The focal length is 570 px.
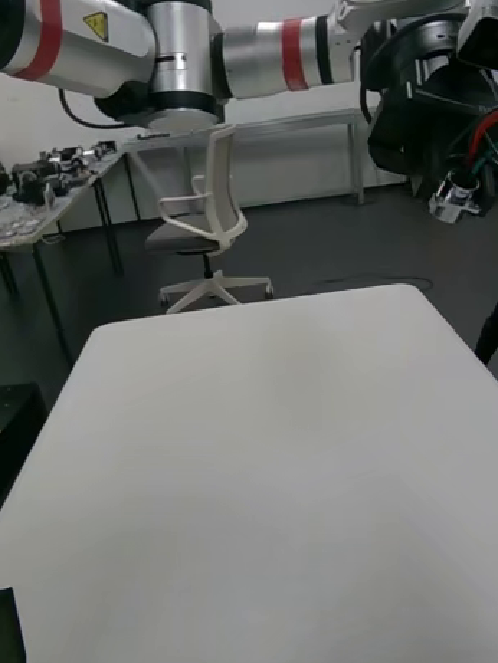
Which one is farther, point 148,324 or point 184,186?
point 184,186

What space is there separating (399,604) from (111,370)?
0.712 metres

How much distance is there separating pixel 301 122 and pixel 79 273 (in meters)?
2.217

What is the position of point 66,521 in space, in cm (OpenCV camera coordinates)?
(-22.8, 23.9, 71.8)

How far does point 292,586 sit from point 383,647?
0.111 meters

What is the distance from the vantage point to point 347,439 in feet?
2.568

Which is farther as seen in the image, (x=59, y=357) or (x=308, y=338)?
(x=59, y=357)

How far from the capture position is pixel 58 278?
402.2 cm

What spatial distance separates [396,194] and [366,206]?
38.7 centimetres

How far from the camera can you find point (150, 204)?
5002 millimetres

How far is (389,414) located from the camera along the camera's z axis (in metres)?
0.822

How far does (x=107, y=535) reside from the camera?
26.91 inches

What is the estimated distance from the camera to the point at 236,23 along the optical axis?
4496 millimetres

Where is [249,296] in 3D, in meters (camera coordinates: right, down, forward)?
(0.007, -0.201, 3.308)

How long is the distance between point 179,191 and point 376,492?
4560 mm

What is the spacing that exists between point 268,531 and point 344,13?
54.8 cm

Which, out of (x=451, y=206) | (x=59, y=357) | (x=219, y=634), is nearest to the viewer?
(x=451, y=206)

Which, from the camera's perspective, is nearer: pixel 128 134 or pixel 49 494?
pixel 49 494

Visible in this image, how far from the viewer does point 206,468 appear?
773 millimetres

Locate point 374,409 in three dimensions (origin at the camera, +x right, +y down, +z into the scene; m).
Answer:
(0.189, 0.117, 0.843)

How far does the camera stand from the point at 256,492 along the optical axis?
0.712m

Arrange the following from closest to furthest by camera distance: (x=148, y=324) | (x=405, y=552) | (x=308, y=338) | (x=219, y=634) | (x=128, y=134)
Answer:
(x=219, y=634)
(x=405, y=552)
(x=308, y=338)
(x=148, y=324)
(x=128, y=134)

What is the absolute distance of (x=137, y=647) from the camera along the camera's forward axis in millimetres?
541
